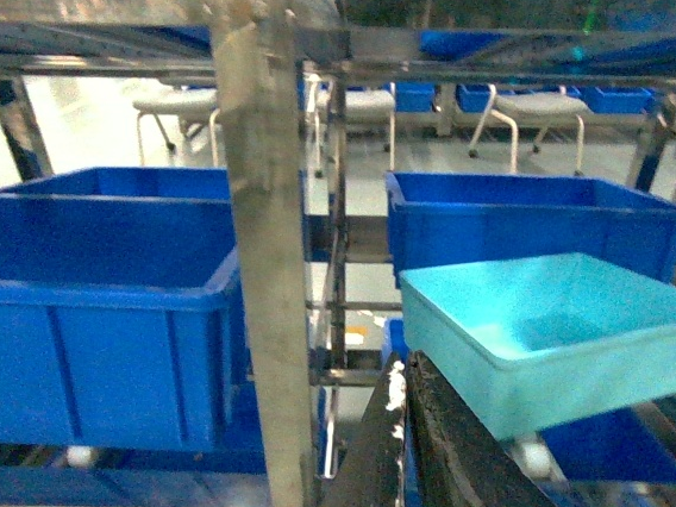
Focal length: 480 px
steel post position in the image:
(261, 264)
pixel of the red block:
Not in this picture.
